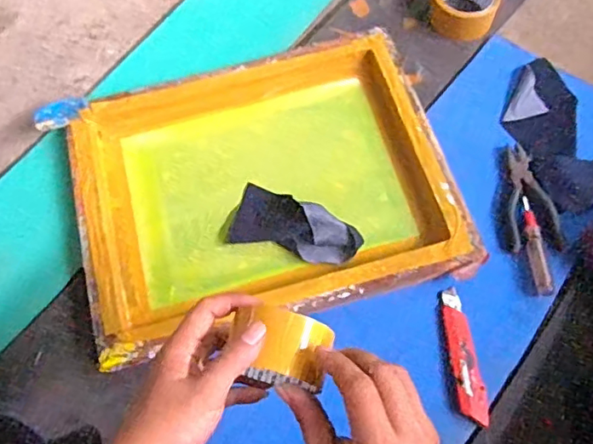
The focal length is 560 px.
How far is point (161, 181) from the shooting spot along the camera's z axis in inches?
29.27

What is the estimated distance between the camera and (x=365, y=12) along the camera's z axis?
2.719 ft

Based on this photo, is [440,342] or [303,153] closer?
[440,342]

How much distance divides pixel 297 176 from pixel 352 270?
0.166 metres

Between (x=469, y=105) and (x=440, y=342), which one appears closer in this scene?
(x=440, y=342)

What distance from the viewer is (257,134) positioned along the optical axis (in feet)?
2.523

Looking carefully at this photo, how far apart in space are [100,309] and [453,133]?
1.655 ft

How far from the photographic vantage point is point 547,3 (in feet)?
2.761

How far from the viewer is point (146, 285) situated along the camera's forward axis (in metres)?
0.683

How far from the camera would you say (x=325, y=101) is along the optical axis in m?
0.772

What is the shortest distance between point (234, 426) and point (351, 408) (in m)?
0.277

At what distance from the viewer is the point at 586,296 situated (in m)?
0.654

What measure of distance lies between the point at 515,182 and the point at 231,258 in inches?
14.87

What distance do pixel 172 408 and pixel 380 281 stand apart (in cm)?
32.9

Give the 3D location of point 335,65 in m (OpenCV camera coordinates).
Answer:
(0.054, -0.221, 0.781)

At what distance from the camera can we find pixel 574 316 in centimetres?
65.5

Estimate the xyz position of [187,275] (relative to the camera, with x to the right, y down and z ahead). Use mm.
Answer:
(-136, 67, 698)

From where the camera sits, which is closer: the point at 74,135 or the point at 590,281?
the point at 590,281

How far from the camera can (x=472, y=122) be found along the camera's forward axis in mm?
755

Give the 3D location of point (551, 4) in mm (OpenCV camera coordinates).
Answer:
(387, -330, 842)

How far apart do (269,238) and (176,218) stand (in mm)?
127
